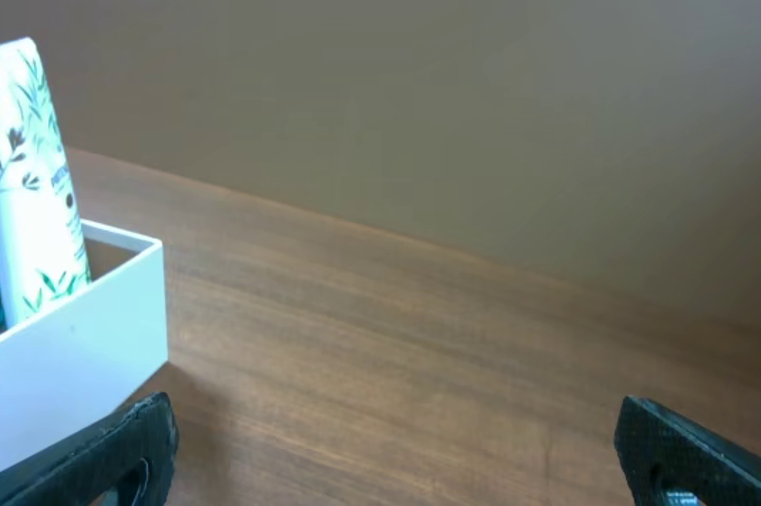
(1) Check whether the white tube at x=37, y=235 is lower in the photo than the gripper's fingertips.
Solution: no
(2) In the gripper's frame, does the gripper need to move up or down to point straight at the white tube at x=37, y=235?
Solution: down
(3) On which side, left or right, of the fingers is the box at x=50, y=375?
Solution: left
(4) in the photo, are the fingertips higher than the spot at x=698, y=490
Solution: yes
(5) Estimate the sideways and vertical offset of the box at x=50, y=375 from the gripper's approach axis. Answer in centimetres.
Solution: left: 18.6, then down: 8.7
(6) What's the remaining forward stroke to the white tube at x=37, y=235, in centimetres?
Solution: 16.2
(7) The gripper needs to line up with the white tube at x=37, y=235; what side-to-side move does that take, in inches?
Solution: left: 8.2
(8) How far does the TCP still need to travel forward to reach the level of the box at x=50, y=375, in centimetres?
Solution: 11.5
